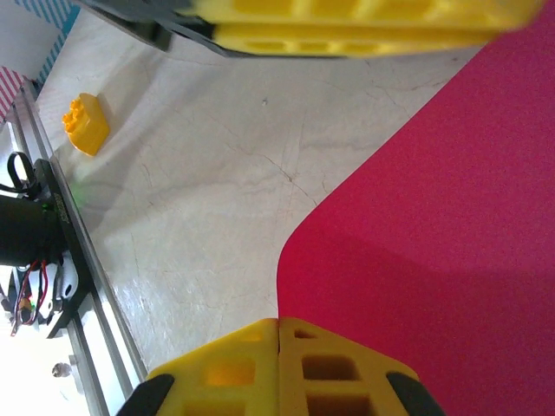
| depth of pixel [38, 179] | 36 cm |
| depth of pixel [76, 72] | 39 cm |
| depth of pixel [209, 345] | 7 cm |
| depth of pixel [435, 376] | 12 cm |
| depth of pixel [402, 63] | 15 cm |
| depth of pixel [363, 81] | 16 cm |
